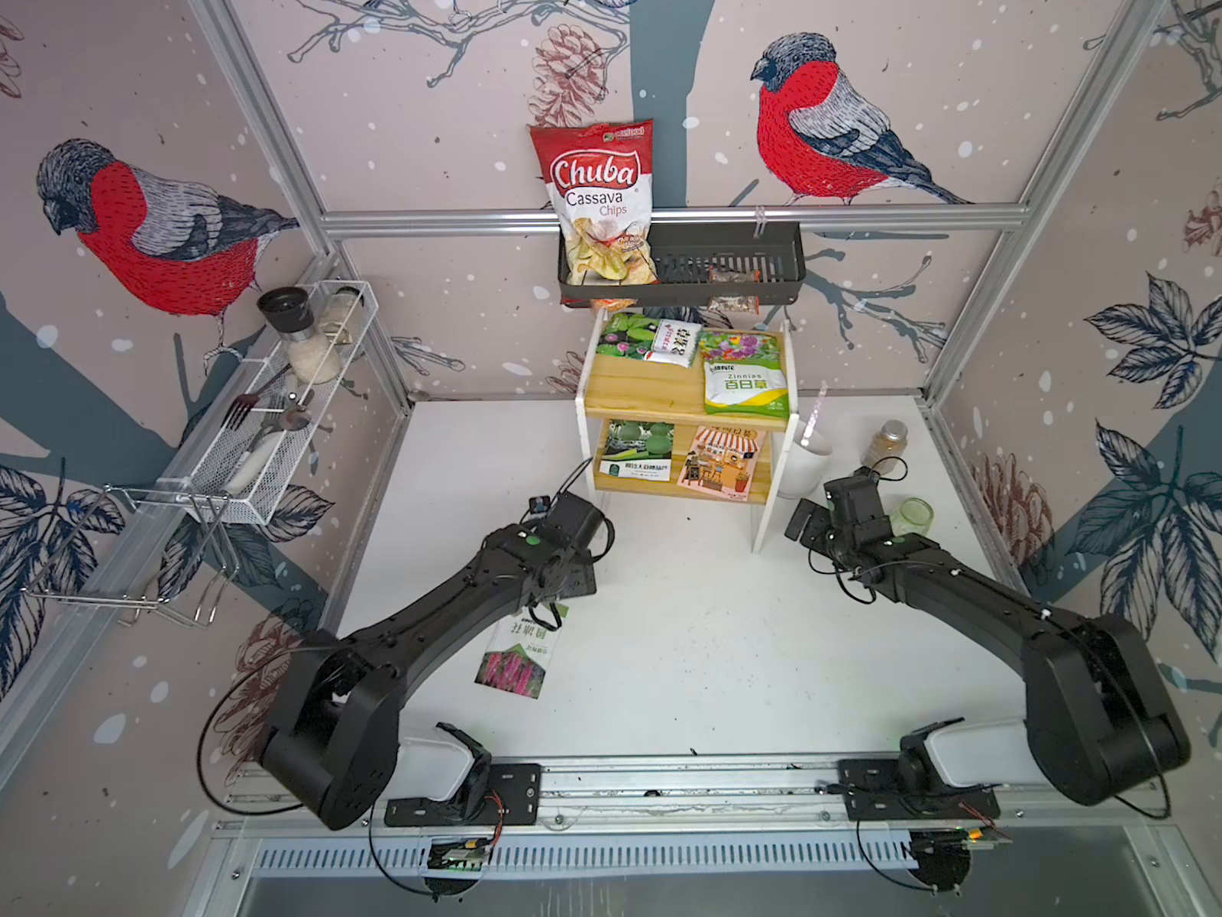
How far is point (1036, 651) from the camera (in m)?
0.446
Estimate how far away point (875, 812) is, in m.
0.730
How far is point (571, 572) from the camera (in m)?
0.785
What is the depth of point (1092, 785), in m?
0.420
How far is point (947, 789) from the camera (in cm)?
63.2
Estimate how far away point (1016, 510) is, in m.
1.019
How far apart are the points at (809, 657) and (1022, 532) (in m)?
0.471
